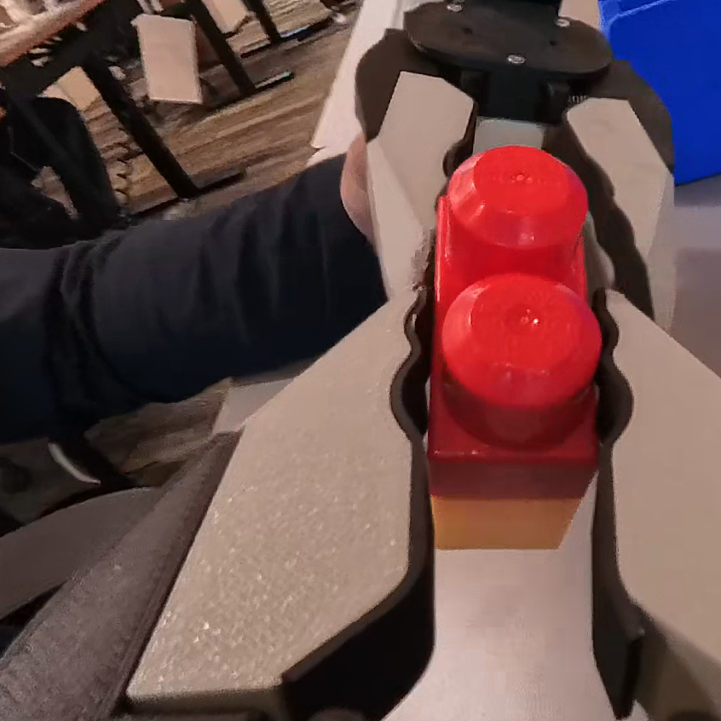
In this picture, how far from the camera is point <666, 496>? 77 mm.
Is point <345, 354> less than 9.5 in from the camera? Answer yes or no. Yes.
